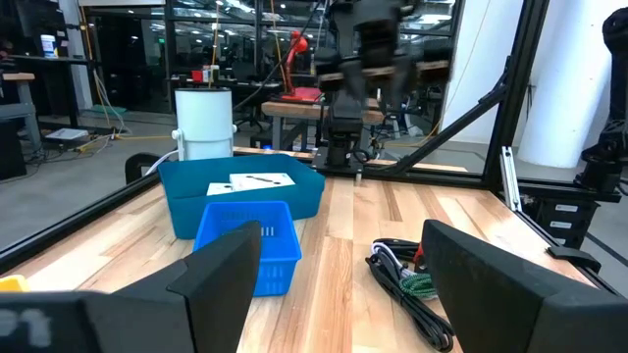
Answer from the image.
- How far to the left or right of where the gripper is pointing is the blue basket near (x=226, y=215)?
a: left 14.0 centimetres
b: right 14.0 centimetres
- a
- What distance along the pointing axis separates the jaws from the blue basket near (x=226, y=215)?
a: 46.4 centimetres
b: 31.2 centimetres
c: 68.9 centimetres
d: 21.0 centimetres
- b
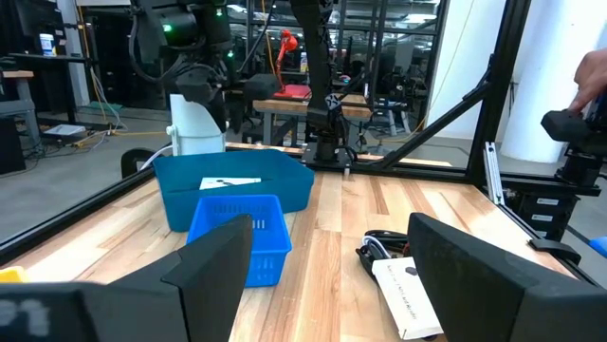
- How far to the left or right of where the gripper is pointing is the blue basket near (x=218, y=208)?
a: right 14.0 centimetres
b: left 14.0 centimetres
- b
- What distance along the pointing axis separates the jaws from the blue basket near (x=218, y=208)?
a: 31.2 centimetres
b: 8.3 centimetres
c: 4.3 centimetres
d: 16.1 centimetres
- a
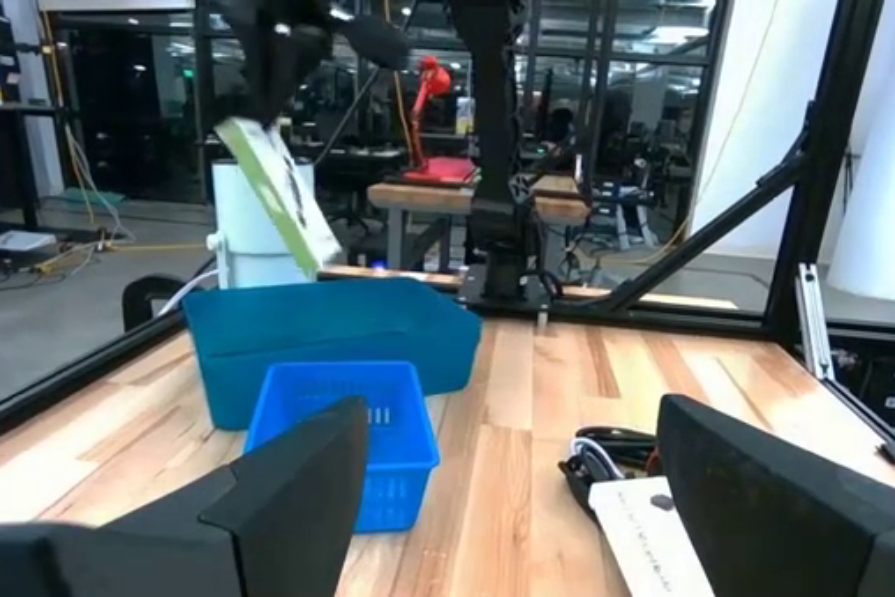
- How far to the left or right of where the gripper is pointing is the blue basket near (x=305, y=386)?
a: right 14.0 centimetres
b: left 14.0 centimetres
- b
- What distance along the pointing axis separates the jaws from the blue basket near (x=305, y=386)?
a: 31.2 centimetres
b: 224.2 centimetres
c: 60.2 centimetres
d: 116.2 centimetres
- a
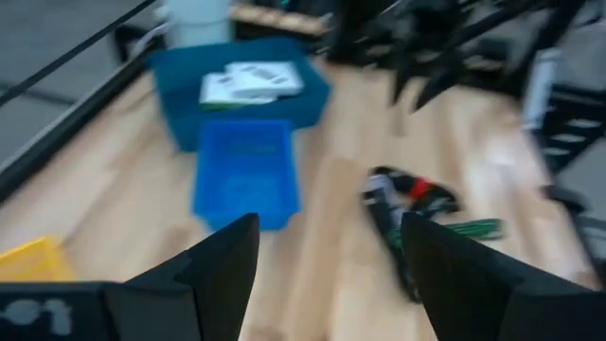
- How far to the left or right of where the gripper is pointing is the red strap near (x=421, y=185)?
a: right 15.0 centimetres
b: left 15.0 centimetres
- a
- What distance along the pointing axis separates the jaws from the red strap near (x=421, y=185)?
a: 29.6 centimetres
b: 18.3 centimetres
c: 47.8 centimetres
- a
